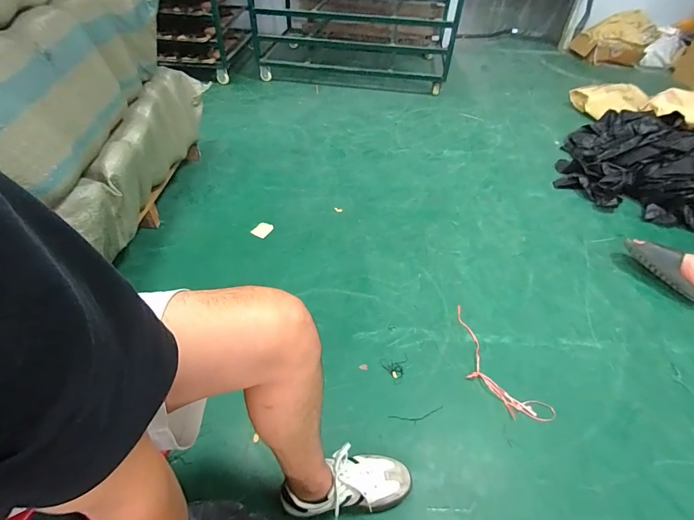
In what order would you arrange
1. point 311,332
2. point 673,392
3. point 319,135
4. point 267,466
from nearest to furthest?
point 311,332 → point 267,466 → point 673,392 → point 319,135

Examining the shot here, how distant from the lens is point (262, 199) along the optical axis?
143.5cm

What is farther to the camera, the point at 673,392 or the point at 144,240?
the point at 144,240

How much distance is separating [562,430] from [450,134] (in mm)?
1485

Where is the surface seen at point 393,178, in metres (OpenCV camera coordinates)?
(0.209, -0.366, 1.603)

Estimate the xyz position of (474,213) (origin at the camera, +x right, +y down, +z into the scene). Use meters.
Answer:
(0.514, -0.190, 1.442)

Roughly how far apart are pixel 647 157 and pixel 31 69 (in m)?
2.03

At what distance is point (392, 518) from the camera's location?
28.77 inches

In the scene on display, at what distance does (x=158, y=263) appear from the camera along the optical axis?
117.3 cm

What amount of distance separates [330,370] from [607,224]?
1.25 meters

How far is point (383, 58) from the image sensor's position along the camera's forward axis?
8.329ft

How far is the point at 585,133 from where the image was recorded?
1.78 m

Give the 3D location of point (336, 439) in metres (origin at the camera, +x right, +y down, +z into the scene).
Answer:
(-0.024, 0.415, 0.826)

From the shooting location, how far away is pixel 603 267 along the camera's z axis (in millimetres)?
1263

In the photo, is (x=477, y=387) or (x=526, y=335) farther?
(x=526, y=335)

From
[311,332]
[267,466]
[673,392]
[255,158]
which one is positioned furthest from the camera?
[255,158]

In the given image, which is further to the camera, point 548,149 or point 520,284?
point 548,149

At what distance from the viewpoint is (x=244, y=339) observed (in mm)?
440

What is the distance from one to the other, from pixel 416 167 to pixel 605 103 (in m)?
1.25

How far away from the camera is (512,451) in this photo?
32.79 inches

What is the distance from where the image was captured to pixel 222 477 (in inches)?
30.25

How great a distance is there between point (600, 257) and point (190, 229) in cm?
149.9

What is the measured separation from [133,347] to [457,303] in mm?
1015
